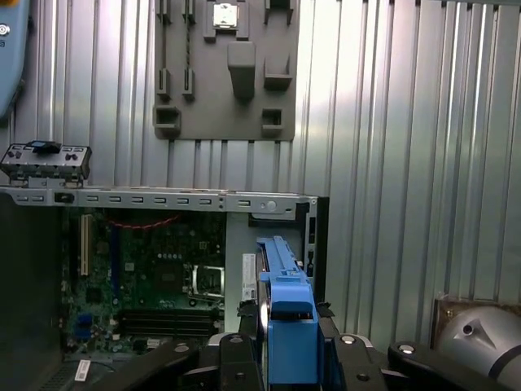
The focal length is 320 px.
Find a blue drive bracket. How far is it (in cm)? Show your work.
Location: (294, 317)
Edges: (270, 312), (315, 308)
Apparent size = sqrt((315 - 270)^2 + (312 - 308)^2) = 45 px
Physical size: about 1.9 cm
Distance from the camera = focal length * physical size / apparent size = 320 * 1.9 / 45 = 13.5 cm
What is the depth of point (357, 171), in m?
0.49
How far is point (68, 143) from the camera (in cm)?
47.5
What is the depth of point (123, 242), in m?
0.47
